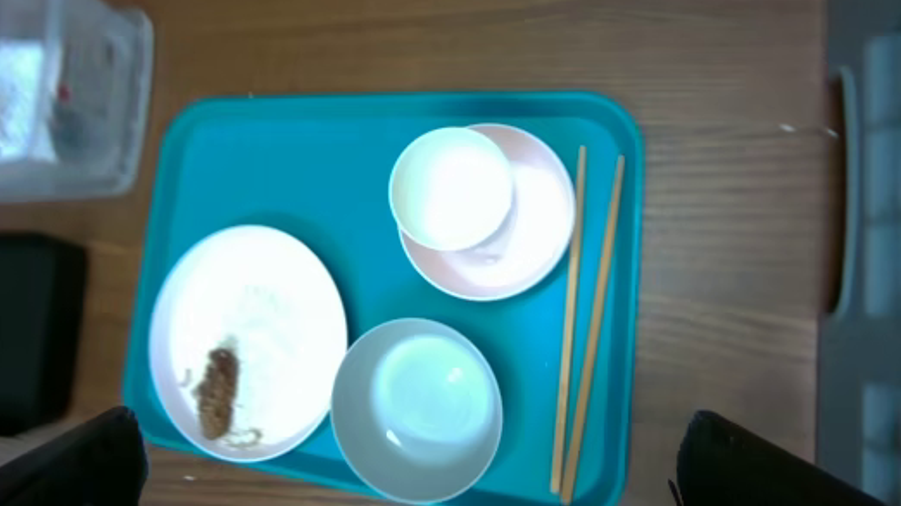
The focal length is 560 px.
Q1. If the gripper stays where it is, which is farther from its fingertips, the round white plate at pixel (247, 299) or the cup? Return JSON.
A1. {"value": "round white plate"}

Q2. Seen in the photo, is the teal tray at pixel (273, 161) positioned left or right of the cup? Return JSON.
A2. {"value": "left"}

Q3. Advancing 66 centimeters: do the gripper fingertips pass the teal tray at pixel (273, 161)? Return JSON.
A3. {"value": true}

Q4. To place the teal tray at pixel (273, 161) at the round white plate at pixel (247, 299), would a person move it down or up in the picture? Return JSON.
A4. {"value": "down"}

